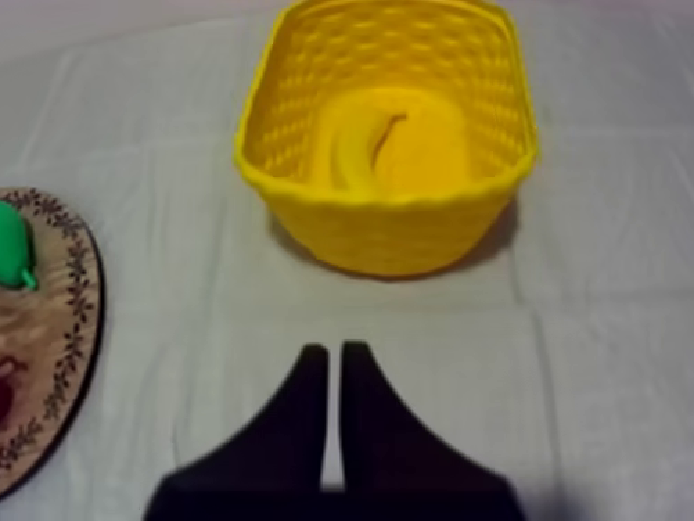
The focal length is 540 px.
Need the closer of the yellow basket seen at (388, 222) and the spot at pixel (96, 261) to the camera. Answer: The yellow basket seen at (388, 222)
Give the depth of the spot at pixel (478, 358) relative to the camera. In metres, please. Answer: 0.339 meters
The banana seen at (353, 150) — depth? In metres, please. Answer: 0.430 meters
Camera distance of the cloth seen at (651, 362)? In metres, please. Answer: 0.323 meters
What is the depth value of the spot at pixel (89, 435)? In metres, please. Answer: 0.329 meters
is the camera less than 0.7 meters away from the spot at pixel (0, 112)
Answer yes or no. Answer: Yes
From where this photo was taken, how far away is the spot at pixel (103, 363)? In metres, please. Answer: 0.356 meters
